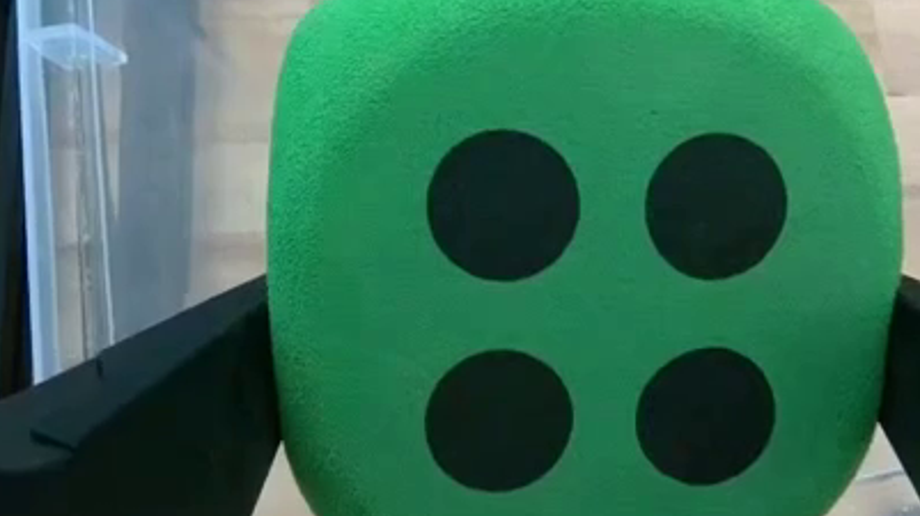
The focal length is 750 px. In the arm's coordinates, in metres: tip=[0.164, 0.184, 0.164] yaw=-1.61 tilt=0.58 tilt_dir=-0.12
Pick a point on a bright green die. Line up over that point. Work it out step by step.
Bright green die: pixel (590, 269)
Spot straight below the gripper: (582, 291)
Gap right in the image: about -0.003 m
Gap up in the image: about 0.001 m
Image right, in the arm's axes = (cos(yaw), sin(yaw)) = (cos(-1.61), sin(-1.61)) = (-0.039, -0.999)
Image up, in the arm's axes = (-sin(yaw), cos(yaw)) = (0.999, -0.039)
Move = gap right * image right + gap up * image up = -0.003 * (-0.039, -0.999) + 0.001 * (0.999, -0.039) = (0.001, 0.003) m
Goal = tip + move = (0.164, 0.184) + (0.001, 0.003) = (0.165, 0.187) m
Distance to move = sqrt(0.001^2 + 0.003^2) = 0.003 m
Lined up to begin with (within 0.02 m)? 0.003 < 0.02, so yes
